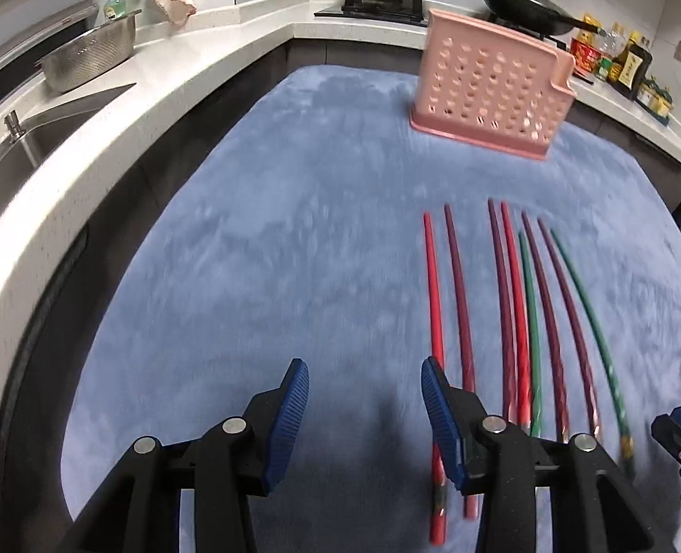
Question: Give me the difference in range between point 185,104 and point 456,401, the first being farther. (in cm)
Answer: 22.9cm.

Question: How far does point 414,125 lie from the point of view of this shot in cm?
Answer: 33.6cm.

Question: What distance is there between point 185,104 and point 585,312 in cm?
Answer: 47.5cm.

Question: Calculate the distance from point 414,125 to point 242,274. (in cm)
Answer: 26.3cm.

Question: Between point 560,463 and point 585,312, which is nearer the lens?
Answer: Point 560,463.

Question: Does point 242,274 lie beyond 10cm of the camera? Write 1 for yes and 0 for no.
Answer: 1

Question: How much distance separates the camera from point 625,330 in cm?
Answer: 19.3cm.

